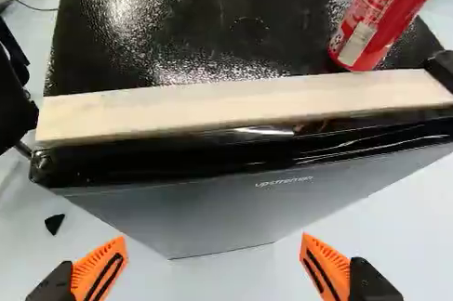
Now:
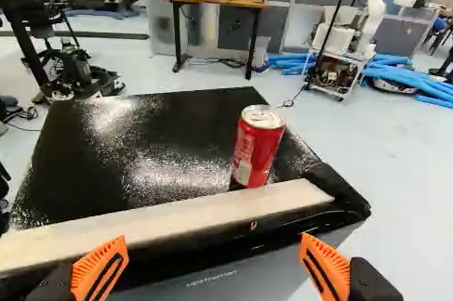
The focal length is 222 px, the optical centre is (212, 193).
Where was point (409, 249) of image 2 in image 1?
[448, 189]
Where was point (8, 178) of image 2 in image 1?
[27, 63]
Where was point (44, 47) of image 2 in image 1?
out of view
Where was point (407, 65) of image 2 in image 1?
out of view
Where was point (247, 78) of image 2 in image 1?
out of view
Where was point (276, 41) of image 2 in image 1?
out of view
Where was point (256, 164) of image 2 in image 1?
[383, 30]
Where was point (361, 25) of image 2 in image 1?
out of view
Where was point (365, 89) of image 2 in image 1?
out of view
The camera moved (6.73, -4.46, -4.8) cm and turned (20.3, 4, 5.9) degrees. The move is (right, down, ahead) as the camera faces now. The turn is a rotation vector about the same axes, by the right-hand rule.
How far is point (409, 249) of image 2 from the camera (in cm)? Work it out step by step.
Match in image 1: (448, 189)
Lens distortion: too large to triangulate
Estimated depth ≈ 121.5 cm
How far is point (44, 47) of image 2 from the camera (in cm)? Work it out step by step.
Match in image 1: out of view, so can't triangulate
Estimated depth ≈ 299.9 cm
